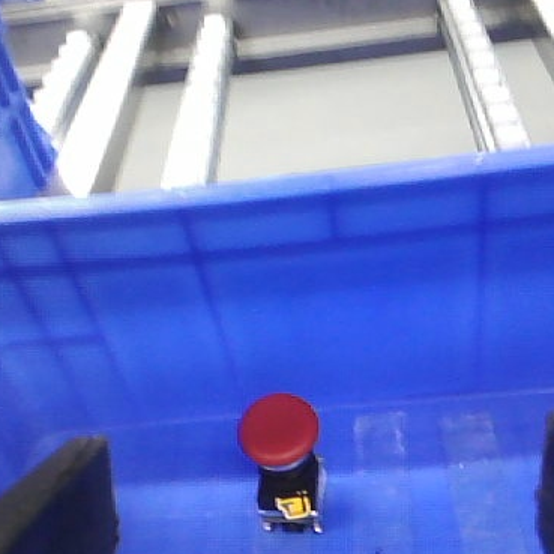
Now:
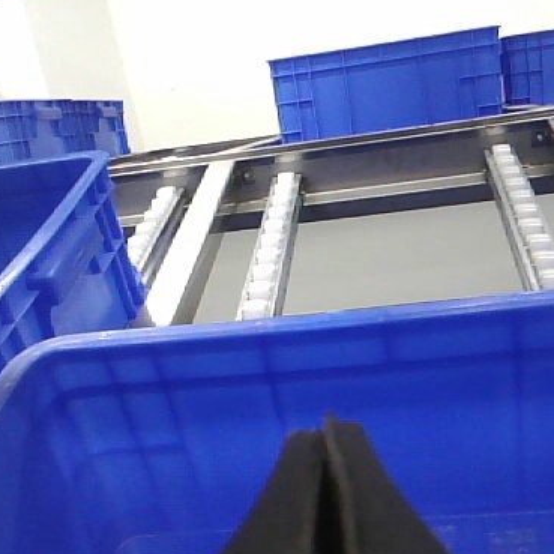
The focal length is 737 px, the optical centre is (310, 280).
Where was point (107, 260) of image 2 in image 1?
[4, 118]
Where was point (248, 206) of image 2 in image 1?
[172, 55]
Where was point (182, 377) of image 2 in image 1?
[90, 259]
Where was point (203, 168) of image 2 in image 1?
[118, 10]
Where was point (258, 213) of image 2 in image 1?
[184, 64]
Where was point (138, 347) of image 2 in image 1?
[32, 224]
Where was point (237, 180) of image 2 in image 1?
[160, 25]
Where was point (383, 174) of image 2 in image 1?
[325, 20]
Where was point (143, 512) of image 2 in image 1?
[59, 407]
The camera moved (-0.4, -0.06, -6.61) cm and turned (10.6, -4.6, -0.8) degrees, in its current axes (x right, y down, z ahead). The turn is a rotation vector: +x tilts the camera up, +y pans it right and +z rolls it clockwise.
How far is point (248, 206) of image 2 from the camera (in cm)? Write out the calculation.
Same point in image 1: (172, 55)
Lens distortion: small
With the camera's turn undone = (172, 55) rotated by (-10.6, 4.6, 0.8) degrees = (239, 198)
Disparity in x = 239 − 248 = -9 px, too small to triangulate
Estimated depth ≈ 106.2 cm
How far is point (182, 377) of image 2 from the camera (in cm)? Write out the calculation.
Same point in image 1: (90, 259)
Lens distortion: small
With the camera's turn undone = (90, 259) rotated by (-10.6, 4.6, 0.8) degrees = (150, 393)
Disparity in x = 150 − 182 = -32 px
Pixels from centre = 150 − 310 = -160 px
Depth = (focal length × move right − pixels from centre × move ahead) / disparity = (737 × (-0.4) − (-160) × (-6.61)) / (-32) = (-294.8 − 1057.6) / (-32) = -1352.4 / (-32) = 42.3 cm
